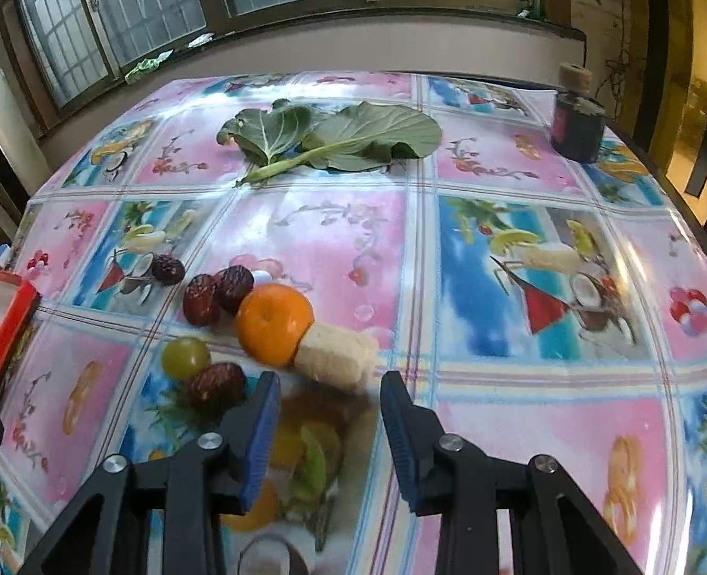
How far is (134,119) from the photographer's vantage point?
0.338 meters

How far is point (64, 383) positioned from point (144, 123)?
0.343m

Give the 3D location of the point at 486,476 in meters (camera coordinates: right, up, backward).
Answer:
(0.033, -0.045, -0.064)

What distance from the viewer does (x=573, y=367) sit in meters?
0.127

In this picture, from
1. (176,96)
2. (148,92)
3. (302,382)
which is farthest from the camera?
(148,92)

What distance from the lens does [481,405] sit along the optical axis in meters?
0.124

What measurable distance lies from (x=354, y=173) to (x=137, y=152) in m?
0.265

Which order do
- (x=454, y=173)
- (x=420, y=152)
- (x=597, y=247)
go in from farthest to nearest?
(x=420, y=152), (x=454, y=173), (x=597, y=247)

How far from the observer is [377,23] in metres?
0.829

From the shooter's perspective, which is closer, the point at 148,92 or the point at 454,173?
the point at 454,173

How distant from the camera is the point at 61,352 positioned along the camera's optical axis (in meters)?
0.166

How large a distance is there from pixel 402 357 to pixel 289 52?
47.56 inches

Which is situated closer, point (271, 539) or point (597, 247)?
point (271, 539)

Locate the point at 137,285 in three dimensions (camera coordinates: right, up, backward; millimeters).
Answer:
(-155, 3, -197)

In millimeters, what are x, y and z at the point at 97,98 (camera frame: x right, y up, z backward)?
(-1221, 960, -1013)

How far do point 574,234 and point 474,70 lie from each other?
1.062 meters

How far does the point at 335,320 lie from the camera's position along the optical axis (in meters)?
0.161

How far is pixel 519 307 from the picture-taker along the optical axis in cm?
15.2

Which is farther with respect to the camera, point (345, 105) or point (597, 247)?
point (345, 105)

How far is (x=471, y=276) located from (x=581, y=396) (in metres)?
0.086

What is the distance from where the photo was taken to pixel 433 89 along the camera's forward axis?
0.324 meters

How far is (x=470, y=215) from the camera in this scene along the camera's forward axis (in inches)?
7.91

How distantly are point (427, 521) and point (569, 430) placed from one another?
0.237 ft
